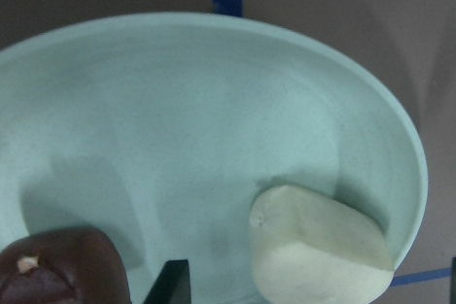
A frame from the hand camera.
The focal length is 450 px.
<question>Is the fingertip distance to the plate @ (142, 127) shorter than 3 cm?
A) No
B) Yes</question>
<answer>A)</answer>
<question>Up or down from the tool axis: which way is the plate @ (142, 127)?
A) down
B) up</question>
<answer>B)</answer>
